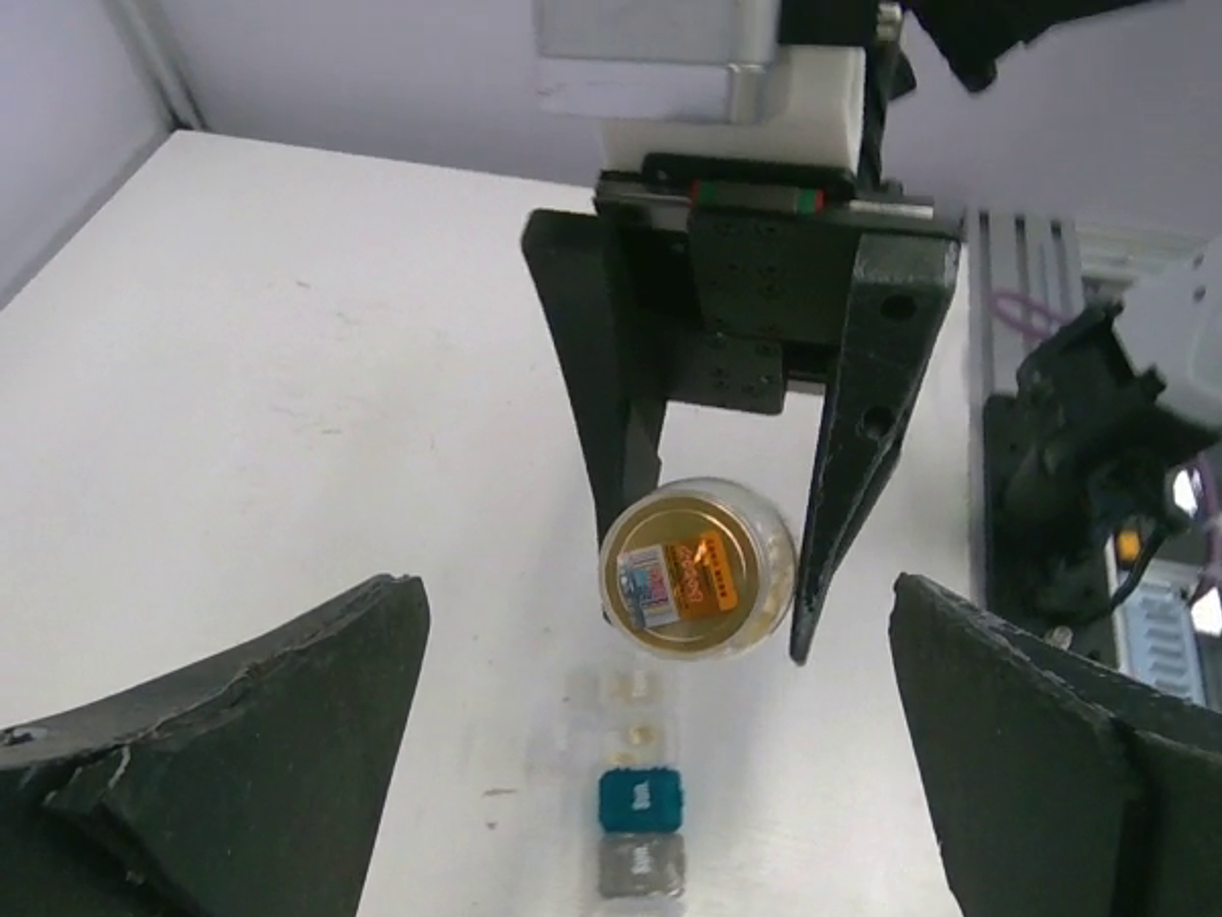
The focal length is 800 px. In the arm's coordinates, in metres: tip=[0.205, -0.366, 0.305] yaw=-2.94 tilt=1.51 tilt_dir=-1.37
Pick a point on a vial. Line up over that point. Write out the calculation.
Vial: pixel (699, 559)
Spot straight below the gripper: (649, 875)
Error right in the picture ≈ 0.010 m
Error up in the picture ≈ 0.023 m
Picture right, in the arm's axes = (cos(yaw), sin(yaw)) = (cos(-2.94), sin(-2.94)) = (-0.980, -0.200)
Picture up, in the arm's axes = (-sin(yaw), cos(yaw)) = (0.200, -0.980)
Move = error right × picture right + error up × picture up = 0.010 × (-0.980, -0.200) + 0.023 × (0.200, -0.980) = (-0.005, -0.025) m
Goal = tip + move = (0.205, -0.366) + (-0.005, -0.025) = (0.200, -0.391) m
Distance to move = √((-0.005)² + (-0.025)²) = 0.025 m
Lined up before the move (within 0.02 m)? 0.025 ≥ 0.02, so no
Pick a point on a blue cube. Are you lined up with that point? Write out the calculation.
Blue cube: pixel (640, 799)
Spot straight below the gripper: (649, 875)
Error right in the picture ≈ -0.004 m
Error up in the picture ≈ 0.034 m
Picture right, in the arm's axes = (cos(yaw), sin(yaw)) = (cos(-2.94), sin(-2.94)) = (-0.980, -0.200)
Picture up, in the arm's axes = (-sin(yaw), cos(yaw)) = (0.200, -0.980)
Move = error right × picture right + error up × picture up = -0.004 × (-0.980, -0.200) + 0.034 × (0.200, -0.980) = (0.011, -0.033) m
Goal = tip + move = (0.205, -0.366) + (0.011, -0.033) = (0.216, -0.399) m
Distance to move = √(0.011² + (-0.033)²) = 0.035 m
Lined up (within 0.02 m)? 0.035 ≥ 0.02, so no
